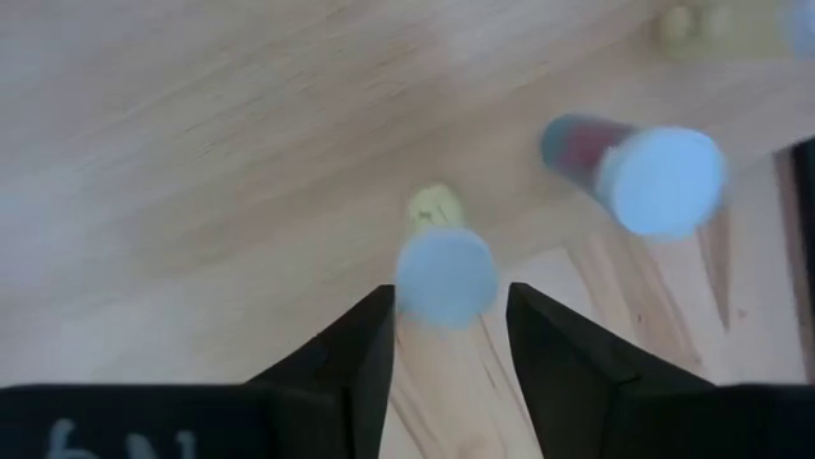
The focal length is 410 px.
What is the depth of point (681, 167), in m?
0.090
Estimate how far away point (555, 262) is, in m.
0.219
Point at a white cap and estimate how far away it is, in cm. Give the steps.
Location: (664, 171)
Endpoints: (660, 128), (660, 235)
Size in pixels = 235 - 128 = 107 px
True size ≈ 2.5 cm
Depth = focal length * true size / size in pixels = 410 * 2.5 / 107 = 9.6 cm
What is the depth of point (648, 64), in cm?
14.0
